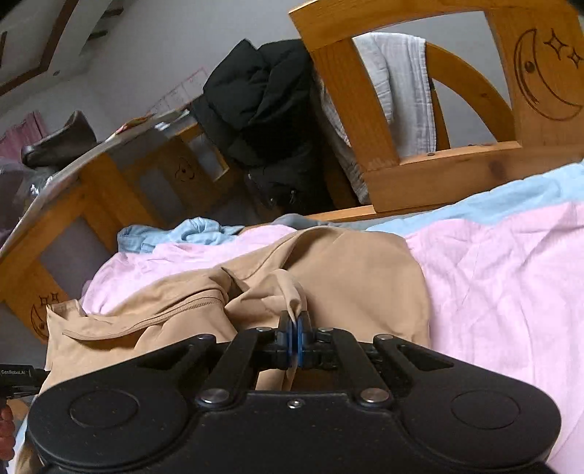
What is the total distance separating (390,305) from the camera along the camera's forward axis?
0.480 feet

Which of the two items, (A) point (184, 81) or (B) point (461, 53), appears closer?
(B) point (461, 53)

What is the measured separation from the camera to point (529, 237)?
151 millimetres

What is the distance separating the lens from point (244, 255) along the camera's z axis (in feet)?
0.832

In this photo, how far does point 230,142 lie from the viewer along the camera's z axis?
660mm

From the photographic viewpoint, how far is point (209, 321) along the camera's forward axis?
6.27 inches

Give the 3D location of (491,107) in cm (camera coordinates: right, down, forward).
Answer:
(46.1, -34.4, 45.8)

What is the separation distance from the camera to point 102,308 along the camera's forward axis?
1.151 feet

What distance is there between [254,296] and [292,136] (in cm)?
50.7

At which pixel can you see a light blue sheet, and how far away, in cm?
(493, 201), 18.8 cm

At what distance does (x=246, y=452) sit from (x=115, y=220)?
619 mm

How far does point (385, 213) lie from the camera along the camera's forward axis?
0.311 meters

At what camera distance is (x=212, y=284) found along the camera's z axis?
18.3cm

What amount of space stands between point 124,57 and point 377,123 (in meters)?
3.028

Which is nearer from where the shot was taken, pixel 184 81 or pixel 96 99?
pixel 184 81

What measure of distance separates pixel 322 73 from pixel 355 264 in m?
0.200

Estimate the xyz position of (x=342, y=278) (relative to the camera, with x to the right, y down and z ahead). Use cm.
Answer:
(2.9, 1.7, 17.3)

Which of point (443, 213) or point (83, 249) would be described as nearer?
point (443, 213)
